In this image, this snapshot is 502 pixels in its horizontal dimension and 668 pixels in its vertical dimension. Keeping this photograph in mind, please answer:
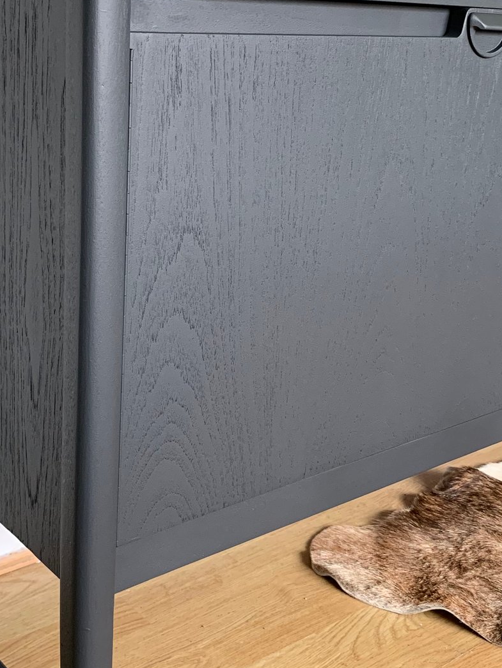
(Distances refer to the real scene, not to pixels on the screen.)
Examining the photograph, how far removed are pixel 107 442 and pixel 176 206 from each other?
0.61 ft

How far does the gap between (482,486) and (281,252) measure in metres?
0.78

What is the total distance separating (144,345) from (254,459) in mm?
190

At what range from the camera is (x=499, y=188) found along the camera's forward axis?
1.04 m

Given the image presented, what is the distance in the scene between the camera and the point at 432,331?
1038 millimetres

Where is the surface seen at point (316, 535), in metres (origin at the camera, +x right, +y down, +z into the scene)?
(0.09, 0.27, 1.37)

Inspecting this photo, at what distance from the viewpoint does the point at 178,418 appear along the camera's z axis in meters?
0.82

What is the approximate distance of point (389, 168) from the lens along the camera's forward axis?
91cm

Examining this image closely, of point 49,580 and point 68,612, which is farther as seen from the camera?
point 49,580

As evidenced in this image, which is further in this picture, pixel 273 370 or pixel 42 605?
pixel 42 605

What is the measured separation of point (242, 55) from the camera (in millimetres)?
753

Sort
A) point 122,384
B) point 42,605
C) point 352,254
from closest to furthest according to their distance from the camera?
point 122,384 < point 352,254 < point 42,605

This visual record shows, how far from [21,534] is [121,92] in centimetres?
40

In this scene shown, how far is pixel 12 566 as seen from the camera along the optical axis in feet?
4.22

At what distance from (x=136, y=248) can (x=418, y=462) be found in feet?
1.62

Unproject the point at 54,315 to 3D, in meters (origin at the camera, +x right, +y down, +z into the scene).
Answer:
(-0.15, -0.01, 0.75)

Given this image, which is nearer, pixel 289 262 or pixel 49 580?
pixel 289 262

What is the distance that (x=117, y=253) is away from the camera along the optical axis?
27.7 inches

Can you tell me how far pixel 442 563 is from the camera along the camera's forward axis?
1315mm

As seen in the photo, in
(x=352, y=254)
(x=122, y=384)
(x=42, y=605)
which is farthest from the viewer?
(x=42, y=605)

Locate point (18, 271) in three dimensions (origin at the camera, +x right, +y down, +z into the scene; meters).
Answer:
(-0.19, -0.05, 0.79)

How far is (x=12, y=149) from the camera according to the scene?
77 cm

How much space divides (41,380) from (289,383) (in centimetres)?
24
